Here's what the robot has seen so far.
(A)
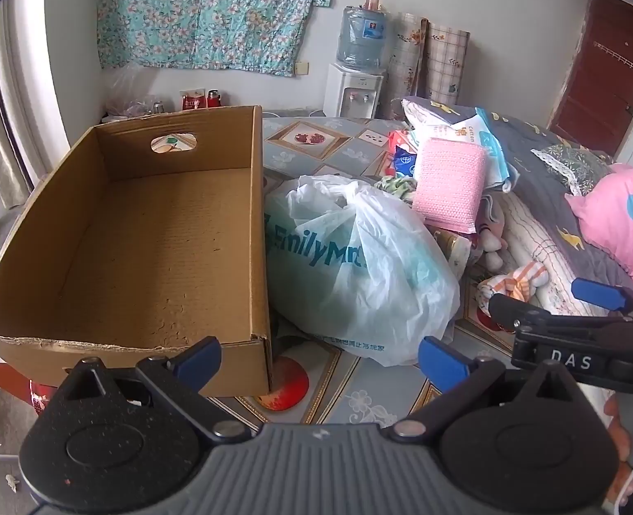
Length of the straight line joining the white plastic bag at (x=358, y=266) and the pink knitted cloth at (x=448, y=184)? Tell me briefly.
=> Approximately 0.159 metres.
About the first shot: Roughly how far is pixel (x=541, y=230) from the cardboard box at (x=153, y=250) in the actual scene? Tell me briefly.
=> About 0.546 metres.
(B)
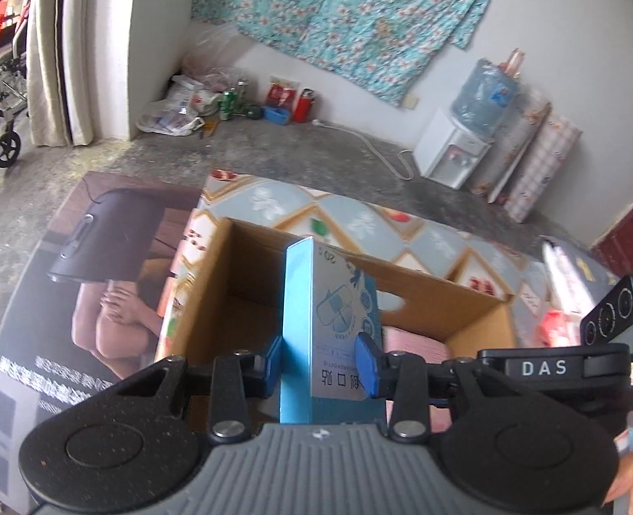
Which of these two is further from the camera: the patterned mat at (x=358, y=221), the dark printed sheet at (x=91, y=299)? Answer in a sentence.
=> The patterned mat is the farther one.
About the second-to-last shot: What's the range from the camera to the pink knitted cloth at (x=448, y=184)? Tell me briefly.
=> Depth: 0.315 metres.
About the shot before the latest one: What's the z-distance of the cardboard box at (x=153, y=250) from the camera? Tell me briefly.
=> Somewhere near 0.342 metres.
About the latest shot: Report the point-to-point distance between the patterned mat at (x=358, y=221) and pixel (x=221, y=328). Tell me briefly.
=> About 0.260 metres apart.
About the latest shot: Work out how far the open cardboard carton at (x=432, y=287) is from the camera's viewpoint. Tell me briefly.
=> Close to 0.265 metres.
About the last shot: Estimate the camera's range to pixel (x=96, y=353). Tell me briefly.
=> About 0.262 metres from the camera.
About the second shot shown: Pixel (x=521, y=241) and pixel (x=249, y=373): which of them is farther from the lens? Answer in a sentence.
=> The farther one is pixel (x=521, y=241).
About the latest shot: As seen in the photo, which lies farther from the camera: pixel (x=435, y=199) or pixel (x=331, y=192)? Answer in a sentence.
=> The more distant is pixel (x=435, y=199).
